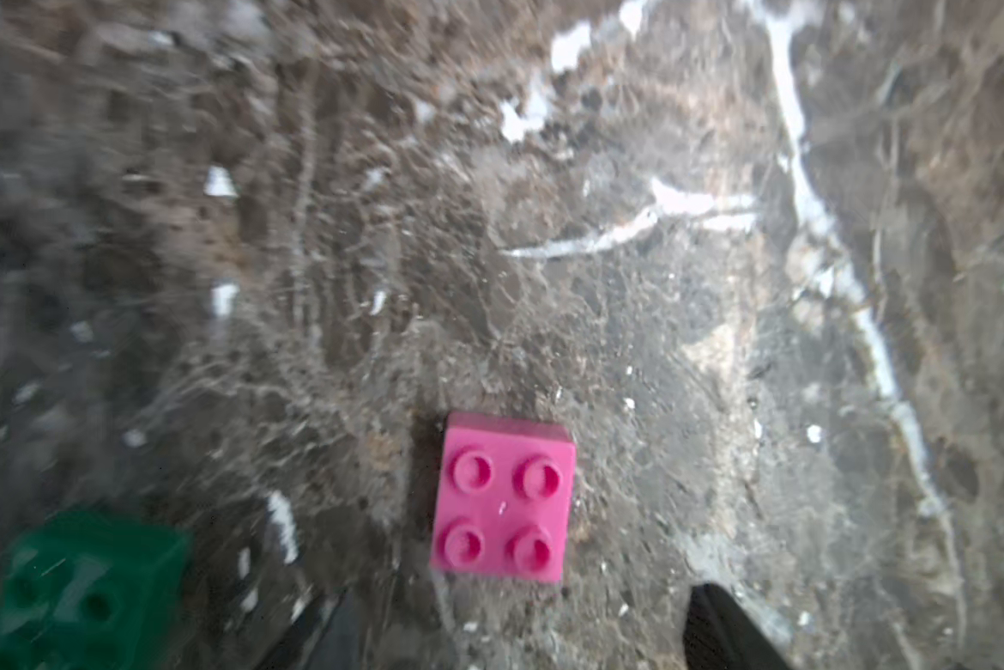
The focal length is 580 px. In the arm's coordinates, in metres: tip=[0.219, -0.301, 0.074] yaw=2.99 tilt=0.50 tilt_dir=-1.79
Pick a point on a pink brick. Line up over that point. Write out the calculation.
Pink brick: at (499, 495)
Where the gripper would land: (504, 514)
Error right in the image ≈ -0.001 m
Error up in the image ≈ 0.005 m
Image right, in the arm's axes = (cos(yaw), sin(yaw)) = (cos(2.99), sin(2.99)) = (-0.989, 0.151)
Image up, in the arm's axes = (-sin(yaw), cos(yaw)) = (-0.151, -0.989)
Move = error right · image right + error up · image up = -0.001 · (-0.989, 0.151) + 0.005 · (-0.151, -0.989) = (0.000, -0.005) m
Target = tip + move = (0.219, -0.301) + (0.000, -0.005) = (0.219, -0.306) m
Length of the move = √(0.000² + (-0.005)²) = 0.005 m
Already lined up (within 0.02 m)? 0.005 < 0.02, so yes
